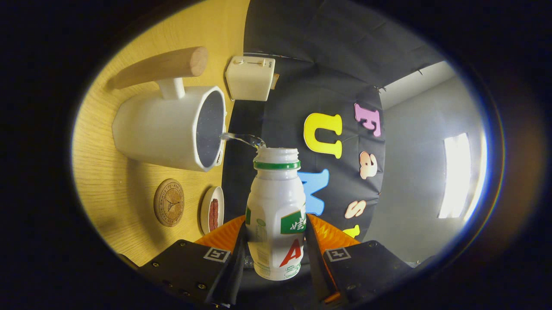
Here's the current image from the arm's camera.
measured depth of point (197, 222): 29.6 centimeters
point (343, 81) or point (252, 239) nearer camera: Point (252, 239)
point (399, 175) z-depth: 165.3 centimeters
